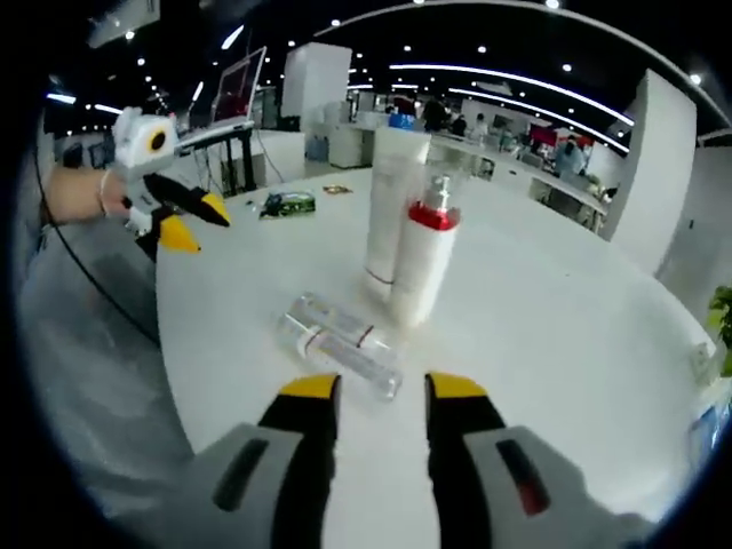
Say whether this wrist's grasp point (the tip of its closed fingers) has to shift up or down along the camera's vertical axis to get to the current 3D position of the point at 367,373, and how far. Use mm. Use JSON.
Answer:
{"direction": "down", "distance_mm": 26}

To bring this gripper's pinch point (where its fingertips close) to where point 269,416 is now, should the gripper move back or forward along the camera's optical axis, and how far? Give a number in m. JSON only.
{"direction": "back", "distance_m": 0.061}

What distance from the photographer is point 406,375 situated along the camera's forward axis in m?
0.203

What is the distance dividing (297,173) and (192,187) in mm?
2040

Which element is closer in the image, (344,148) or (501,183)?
(501,183)

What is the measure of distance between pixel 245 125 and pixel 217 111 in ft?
0.984

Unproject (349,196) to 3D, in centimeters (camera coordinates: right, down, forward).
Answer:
(-7.3, -17.4, 55.8)

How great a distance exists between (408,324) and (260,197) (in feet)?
1.583

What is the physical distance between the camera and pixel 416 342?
9.29 inches

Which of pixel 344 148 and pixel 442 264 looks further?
pixel 344 148

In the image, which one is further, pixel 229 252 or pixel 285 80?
pixel 285 80

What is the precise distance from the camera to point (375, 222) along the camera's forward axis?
23.3cm

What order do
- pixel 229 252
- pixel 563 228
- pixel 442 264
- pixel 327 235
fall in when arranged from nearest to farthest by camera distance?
pixel 442 264
pixel 229 252
pixel 327 235
pixel 563 228

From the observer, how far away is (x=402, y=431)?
6.24 inches

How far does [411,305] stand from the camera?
22.7 centimetres

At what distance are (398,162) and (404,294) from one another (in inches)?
4.77

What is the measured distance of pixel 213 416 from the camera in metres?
0.136

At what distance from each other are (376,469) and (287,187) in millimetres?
635

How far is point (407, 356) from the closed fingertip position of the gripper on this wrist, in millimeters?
100

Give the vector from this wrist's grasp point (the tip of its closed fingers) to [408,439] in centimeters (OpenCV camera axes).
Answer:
(1.2, 8.1, 2.5)

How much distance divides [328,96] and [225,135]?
4.246m

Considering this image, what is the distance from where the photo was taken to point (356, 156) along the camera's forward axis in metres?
3.514

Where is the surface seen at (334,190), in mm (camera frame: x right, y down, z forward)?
(-114, -197, 580)

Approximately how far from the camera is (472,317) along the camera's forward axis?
27.1 cm

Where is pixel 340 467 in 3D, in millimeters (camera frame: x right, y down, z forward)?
(-29, 147, 129)

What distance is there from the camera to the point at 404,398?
0.603 ft

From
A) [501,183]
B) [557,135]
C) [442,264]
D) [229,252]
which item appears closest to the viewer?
[442,264]
